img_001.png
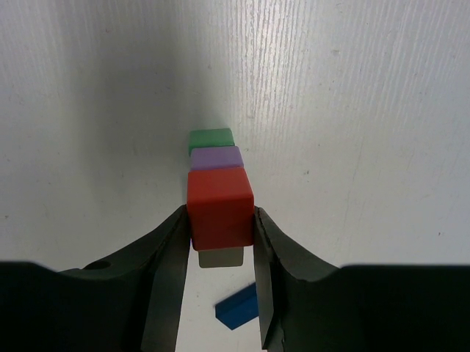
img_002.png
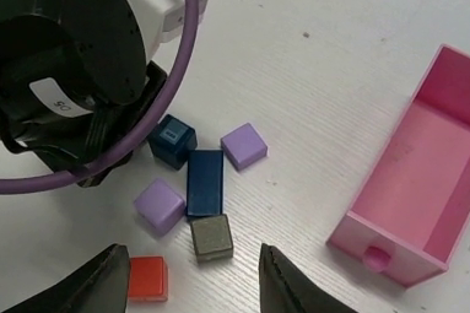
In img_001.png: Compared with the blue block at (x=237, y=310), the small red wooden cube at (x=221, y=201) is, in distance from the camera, closer.
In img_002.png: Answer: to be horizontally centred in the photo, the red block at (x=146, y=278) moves right.
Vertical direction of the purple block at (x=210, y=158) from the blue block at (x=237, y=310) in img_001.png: up
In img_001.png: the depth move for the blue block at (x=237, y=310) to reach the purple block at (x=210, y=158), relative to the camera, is closer
